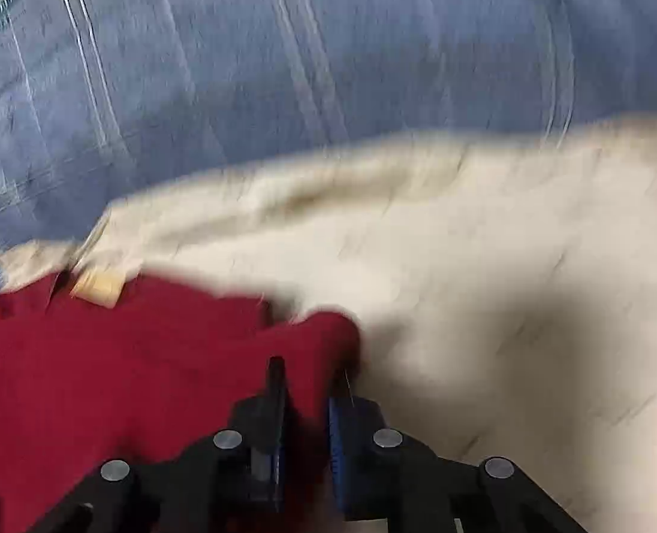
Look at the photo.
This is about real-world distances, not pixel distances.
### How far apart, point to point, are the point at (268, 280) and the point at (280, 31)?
17.8 cm

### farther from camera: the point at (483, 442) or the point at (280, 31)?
the point at (280, 31)

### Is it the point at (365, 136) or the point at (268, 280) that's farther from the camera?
the point at (365, 136)

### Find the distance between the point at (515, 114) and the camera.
24.8 cm

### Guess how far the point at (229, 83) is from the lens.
24.6 cm

